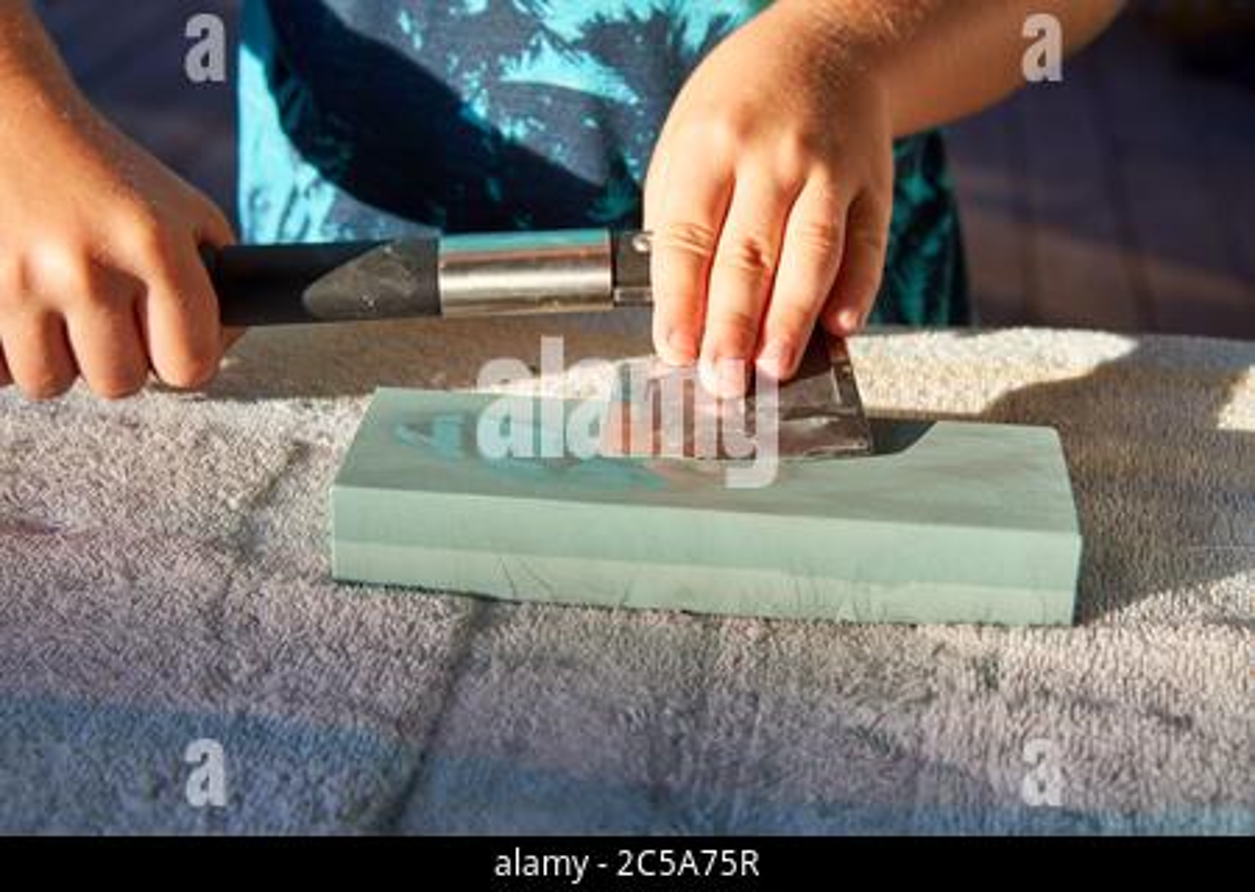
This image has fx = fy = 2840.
Please determine how far apart the black tool handle at pixel [324, 282] and the green sharpening stone at pixel [712, 531] are.
Answer:
14.0 cm
What distance separates the green sharpening stone at pixel [712, 531] from the camera?
Answer:
72.2 cm
Pick the nearer of the surface at [319, 71] and the surface at [762, 366].
Answer:
The surface at [762, 366]
Camera-to-black tool handle at pixel [324, 282] range?
Answer:
78.6 cm
Find the distance between the metal ferrule at pixel [525, 274] and the camera.
Answer:
77.2 cm
please estimate depth for the surface at [241, 759]
Answer:
67.5 cm
what is distance of the surface at [637, 667] to the camera
Answer:
71.0 cm
